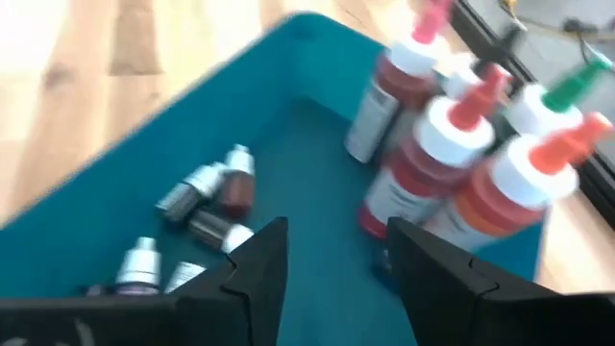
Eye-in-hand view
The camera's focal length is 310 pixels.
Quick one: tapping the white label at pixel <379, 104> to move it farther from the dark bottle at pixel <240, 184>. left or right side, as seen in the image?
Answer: left
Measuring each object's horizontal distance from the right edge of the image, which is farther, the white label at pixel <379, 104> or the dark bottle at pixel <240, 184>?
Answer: the dark bottle
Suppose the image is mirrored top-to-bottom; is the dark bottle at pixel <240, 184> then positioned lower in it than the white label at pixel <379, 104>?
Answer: no
